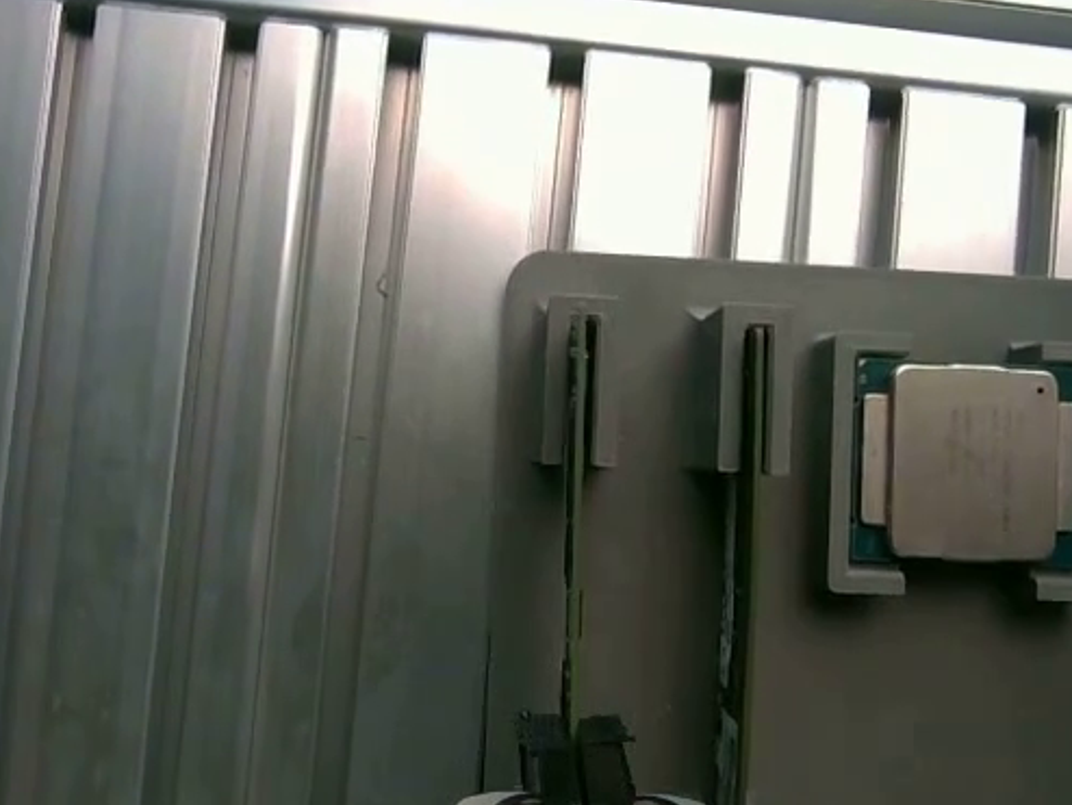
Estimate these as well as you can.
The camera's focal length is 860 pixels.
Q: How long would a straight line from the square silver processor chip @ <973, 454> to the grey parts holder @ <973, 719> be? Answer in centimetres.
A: Roughly 6.3 centimetres in a straight line.
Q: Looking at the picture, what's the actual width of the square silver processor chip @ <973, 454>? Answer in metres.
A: Somewhere near 0.037 metres.
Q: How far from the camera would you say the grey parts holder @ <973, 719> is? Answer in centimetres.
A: Approximately 19.6 centimetres.
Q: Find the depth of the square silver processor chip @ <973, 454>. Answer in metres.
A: Roughly 0.185 metres.
